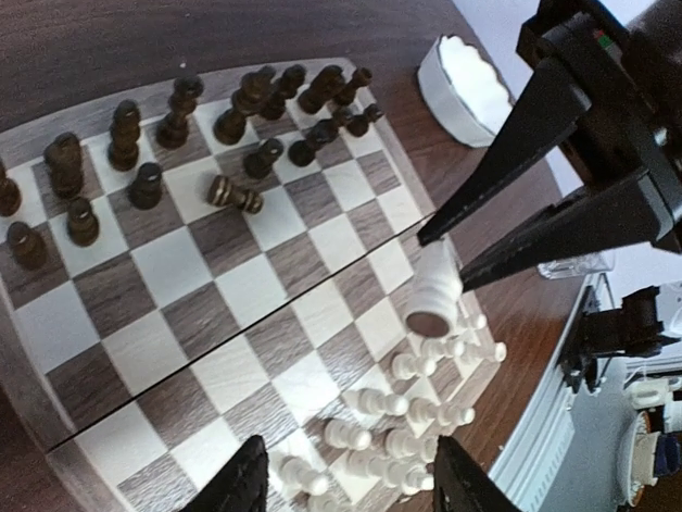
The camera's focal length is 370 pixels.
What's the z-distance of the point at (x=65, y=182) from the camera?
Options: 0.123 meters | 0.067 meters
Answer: 0.123 meters
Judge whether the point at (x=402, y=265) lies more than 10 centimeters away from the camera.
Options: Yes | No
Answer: Yes
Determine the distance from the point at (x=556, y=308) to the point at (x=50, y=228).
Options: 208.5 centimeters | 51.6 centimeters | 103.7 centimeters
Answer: 51.6 centimeters
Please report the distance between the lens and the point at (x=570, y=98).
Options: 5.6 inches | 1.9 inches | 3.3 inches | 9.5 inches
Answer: 3.3 inches
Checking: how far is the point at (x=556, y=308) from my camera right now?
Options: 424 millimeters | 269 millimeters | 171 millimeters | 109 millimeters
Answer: 424 millimeters
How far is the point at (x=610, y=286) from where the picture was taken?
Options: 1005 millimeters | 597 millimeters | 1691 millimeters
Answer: 597 millimeters
